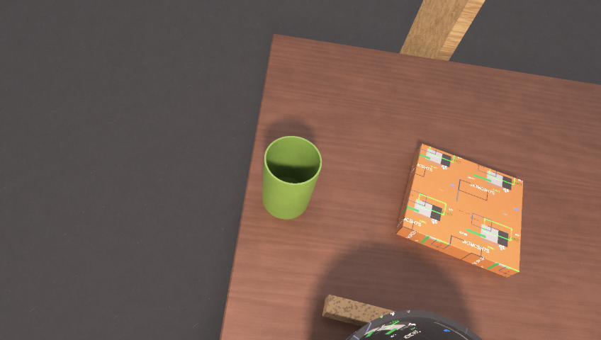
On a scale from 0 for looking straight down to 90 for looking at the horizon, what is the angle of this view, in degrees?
32

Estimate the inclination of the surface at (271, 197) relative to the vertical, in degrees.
1

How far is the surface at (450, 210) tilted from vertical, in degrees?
90

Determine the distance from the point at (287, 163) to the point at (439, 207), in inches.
8.0

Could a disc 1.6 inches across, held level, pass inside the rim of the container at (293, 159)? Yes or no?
Yes.

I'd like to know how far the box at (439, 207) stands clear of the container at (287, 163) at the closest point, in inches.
4.7

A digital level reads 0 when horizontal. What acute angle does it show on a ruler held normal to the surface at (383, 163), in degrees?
90

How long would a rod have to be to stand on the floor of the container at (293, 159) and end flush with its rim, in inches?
3.5

